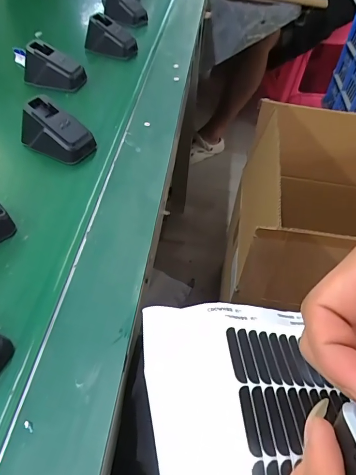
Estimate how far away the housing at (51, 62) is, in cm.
43.2
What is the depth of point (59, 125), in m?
0.326
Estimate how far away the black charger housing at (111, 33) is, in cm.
49.9
